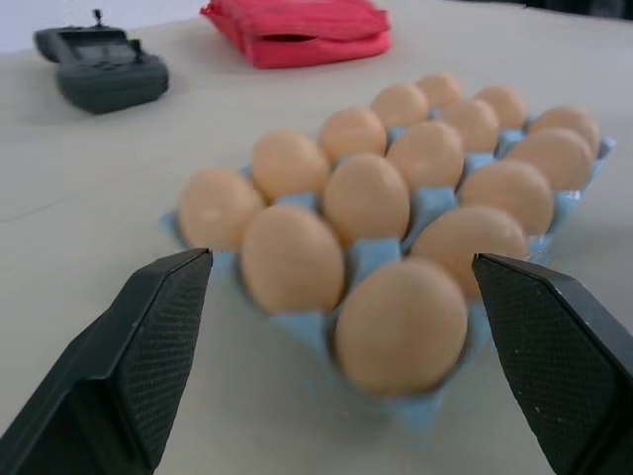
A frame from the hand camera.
Less than 6.6 cm between the lens and the corner egg at pixel (x=402, y=325)? no
Depth to point (x=98, y=105), please. around 34.3 cm
From the camera, how far is point (x=406, y=195)? around 16.5 cm
In this image, is point (x=547, y=235) over 30 cm away from the camera? no
Which one is closer to the lens, point (x=243, y=249) or point (x=524, y=377), in this image? point (x=524, y=377)
Could you estimate how far point (x=475, y=269) is from the camera? around 10.1 cm
For this image, determine the depth of point (x=265, y=260). around 13.9 cm
